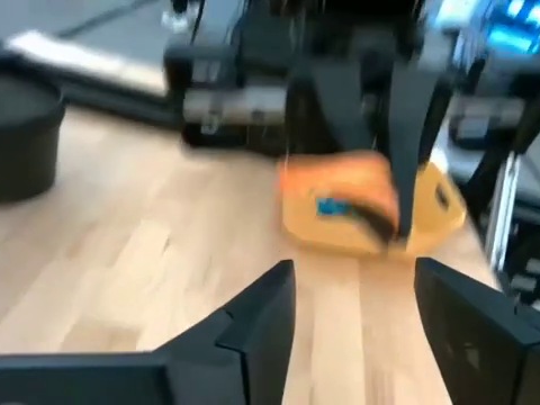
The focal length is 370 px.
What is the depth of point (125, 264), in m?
0.328
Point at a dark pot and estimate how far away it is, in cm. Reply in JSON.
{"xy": [7, 135], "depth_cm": 28.7}
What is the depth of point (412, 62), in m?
0.174
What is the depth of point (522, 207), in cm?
58.2
